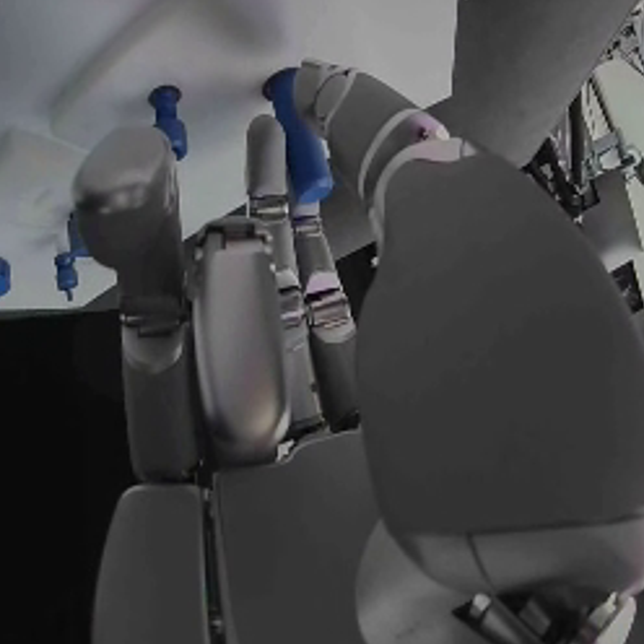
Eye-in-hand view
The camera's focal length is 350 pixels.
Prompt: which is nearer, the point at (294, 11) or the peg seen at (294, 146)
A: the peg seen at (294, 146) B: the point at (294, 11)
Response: B

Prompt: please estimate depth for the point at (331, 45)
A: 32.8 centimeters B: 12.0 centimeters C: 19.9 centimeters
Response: B

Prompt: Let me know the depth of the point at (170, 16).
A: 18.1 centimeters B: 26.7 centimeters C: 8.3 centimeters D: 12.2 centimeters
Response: C

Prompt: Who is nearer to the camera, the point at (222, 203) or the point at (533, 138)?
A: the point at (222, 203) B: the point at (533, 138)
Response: A

